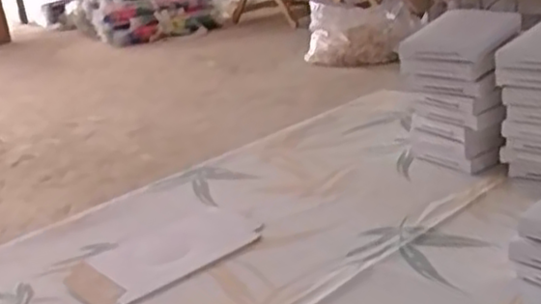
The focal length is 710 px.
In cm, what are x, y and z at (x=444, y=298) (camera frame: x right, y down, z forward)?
(13.5, 11.4, 55.2)

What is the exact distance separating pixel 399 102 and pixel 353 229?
1.265 ft

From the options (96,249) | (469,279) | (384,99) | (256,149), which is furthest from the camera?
(384,99)

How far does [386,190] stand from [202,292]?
269 millimetres

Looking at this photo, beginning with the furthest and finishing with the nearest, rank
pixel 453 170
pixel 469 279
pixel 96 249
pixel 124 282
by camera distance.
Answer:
pixel 453 170, pixel 96 249, pixel 124 282, pixel 469 279

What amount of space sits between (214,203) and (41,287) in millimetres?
209

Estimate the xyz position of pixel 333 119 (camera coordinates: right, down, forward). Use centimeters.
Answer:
(9.1, -4.7, 102.3)

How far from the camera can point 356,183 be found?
80.3 centimetres

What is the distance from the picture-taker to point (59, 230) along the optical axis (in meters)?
0.760

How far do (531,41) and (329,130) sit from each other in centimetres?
37.5

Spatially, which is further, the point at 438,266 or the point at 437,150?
the point at 437,150

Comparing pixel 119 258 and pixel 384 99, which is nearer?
pixel 119 258

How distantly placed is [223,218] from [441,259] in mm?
235

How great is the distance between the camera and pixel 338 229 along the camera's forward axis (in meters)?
0.679

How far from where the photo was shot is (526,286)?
21.73 inches

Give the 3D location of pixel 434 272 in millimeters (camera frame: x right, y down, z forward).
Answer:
(135, 100, 586)

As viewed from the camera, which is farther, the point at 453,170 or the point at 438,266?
the point at 453,170

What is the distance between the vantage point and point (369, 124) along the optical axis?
38.33 inches

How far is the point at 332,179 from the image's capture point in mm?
812

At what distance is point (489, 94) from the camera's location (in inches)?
28.34

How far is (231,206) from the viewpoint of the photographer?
2.489ft

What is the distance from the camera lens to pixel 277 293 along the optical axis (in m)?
0.585

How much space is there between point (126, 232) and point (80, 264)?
0.267ft
